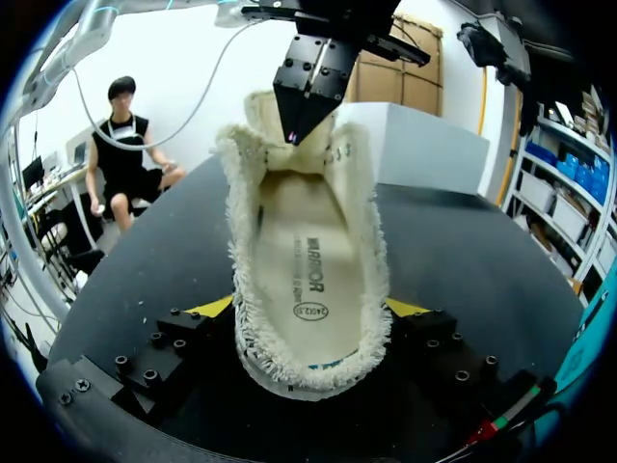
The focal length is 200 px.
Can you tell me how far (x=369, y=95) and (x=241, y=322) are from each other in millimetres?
1470

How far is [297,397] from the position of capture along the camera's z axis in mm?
65

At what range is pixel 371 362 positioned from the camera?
0.070 meters

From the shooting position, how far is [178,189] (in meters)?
0.283

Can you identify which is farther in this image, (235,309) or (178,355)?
(235,309)

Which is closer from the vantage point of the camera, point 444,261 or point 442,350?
point 442,350

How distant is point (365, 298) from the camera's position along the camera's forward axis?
0.088 meters

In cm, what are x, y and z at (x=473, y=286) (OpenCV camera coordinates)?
(15.2, 5.3, 13.6)

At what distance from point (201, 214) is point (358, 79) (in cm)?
137.4

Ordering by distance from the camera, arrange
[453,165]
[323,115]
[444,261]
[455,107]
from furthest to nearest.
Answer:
[455,107]
[453,165]
[444,261]
[323,115]

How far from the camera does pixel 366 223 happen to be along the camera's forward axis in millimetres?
100

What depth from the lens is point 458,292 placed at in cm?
13.3

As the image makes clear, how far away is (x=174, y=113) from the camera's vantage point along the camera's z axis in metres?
1.180

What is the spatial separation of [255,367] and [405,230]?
0.664 ft

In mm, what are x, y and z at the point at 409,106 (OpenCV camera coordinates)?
(732, -890, 1155)

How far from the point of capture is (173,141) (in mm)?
1293

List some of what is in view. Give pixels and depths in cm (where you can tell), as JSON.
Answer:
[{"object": "tongue", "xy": [314, 152]}, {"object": "printed insole", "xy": [308, 280], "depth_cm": 12.1}, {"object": "shoe", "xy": [290, 193]}]

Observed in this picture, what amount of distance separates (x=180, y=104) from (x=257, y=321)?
69.91 inches
